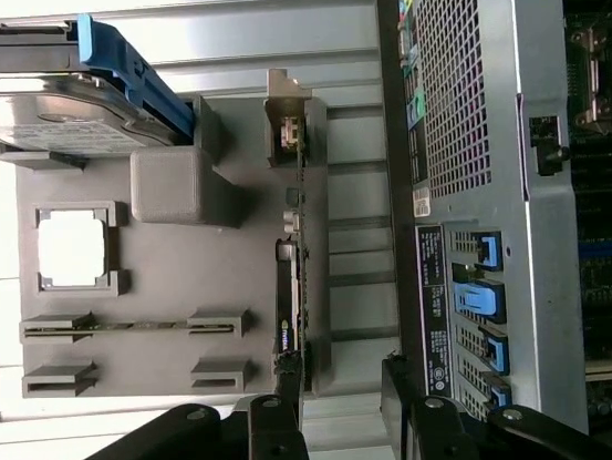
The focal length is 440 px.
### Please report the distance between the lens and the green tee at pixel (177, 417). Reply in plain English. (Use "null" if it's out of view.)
null

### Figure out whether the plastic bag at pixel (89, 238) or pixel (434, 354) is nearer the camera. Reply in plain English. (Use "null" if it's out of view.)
null

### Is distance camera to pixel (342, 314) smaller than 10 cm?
No

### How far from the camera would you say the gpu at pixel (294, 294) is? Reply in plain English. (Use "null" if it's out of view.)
I'd estimate 23.2 cm.

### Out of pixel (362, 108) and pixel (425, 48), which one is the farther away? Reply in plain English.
I think pixel (362, 108).

